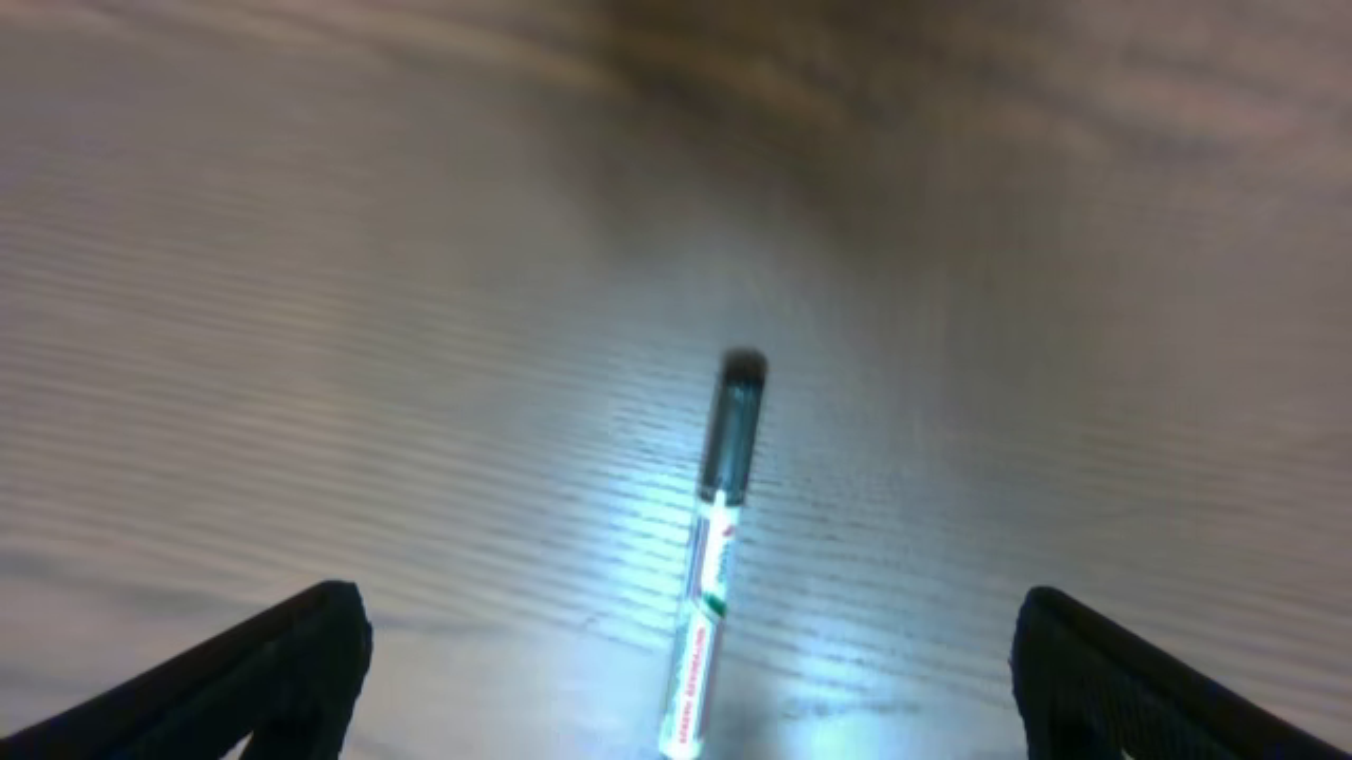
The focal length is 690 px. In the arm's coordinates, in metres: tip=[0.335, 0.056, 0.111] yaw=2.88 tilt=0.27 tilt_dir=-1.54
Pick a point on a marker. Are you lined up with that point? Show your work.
Marker: pixel (721, 497)
Where the gripper would land: (708, 424)
Gap right in the image ≈ 0.004 m
Gap up in the image ≈ -0.021 m
Image right, in the arm's axes = (cos(yaw), sin(yaw)) = (cos(2.88), sin(2.88)) = (-0.966, 0.259)
Image up, in the arm's axes = (-sin(yaw), cos(yaw)) = (-0.259, -0.966)
Move = gap right * image right + gap up * image up = 0.004 * (-0.966, 0.259) + (-0.021) * (-0.259, -0.966) = (0.002, 0.021) m
New position = tip + move = (0.335, 0.056) + (0.002, 0.021) = (0.337, 0.077) m
Length of the move = sqrt(0.002^2 + 0.021^2) = 0.021 m
Lined up (within 0.02 m)? 0.021 >= 0.02, so no
